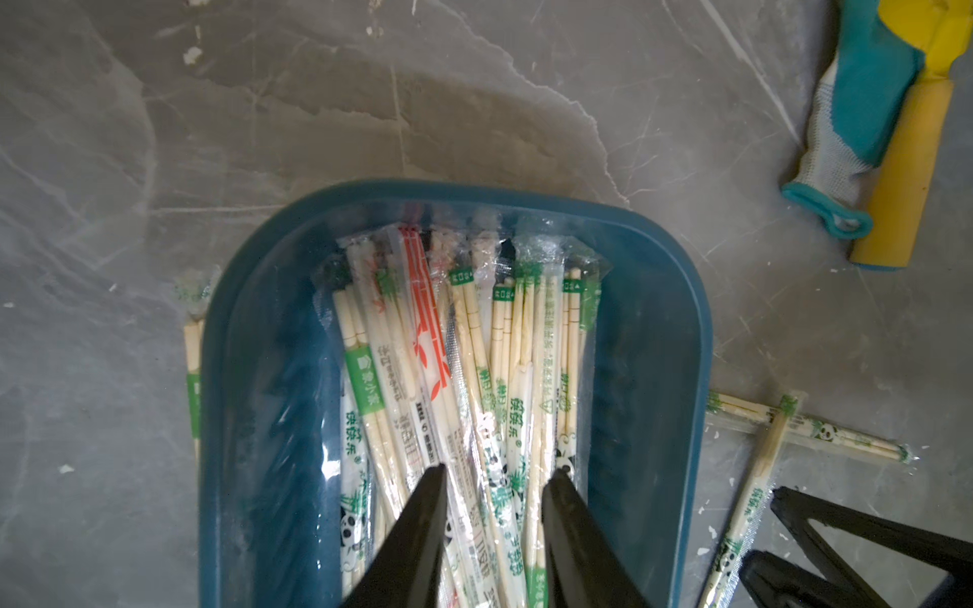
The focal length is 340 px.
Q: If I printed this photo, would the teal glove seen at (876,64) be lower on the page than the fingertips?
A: No.
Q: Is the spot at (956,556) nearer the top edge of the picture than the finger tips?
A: No.
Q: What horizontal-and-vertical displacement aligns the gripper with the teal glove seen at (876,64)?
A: Approximately 223 millimetres right and 112 millimetres up.
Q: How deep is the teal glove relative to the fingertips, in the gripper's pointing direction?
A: The teal glove is 166 millimetres ahead.
